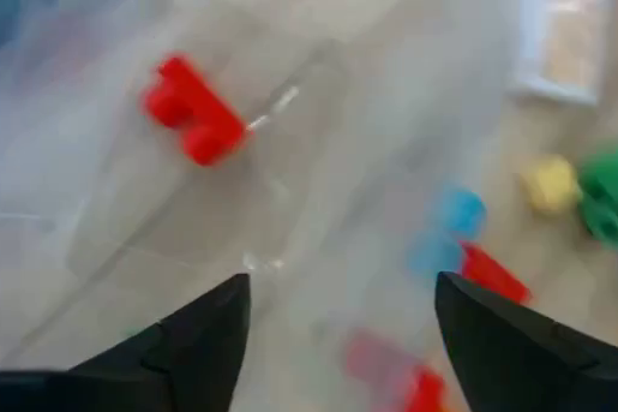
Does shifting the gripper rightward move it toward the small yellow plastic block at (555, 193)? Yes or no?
Yes
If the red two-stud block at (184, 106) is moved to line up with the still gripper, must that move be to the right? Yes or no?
Yes
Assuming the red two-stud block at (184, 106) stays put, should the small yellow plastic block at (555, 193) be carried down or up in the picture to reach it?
Up
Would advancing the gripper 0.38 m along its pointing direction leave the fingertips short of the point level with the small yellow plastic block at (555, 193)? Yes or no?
No
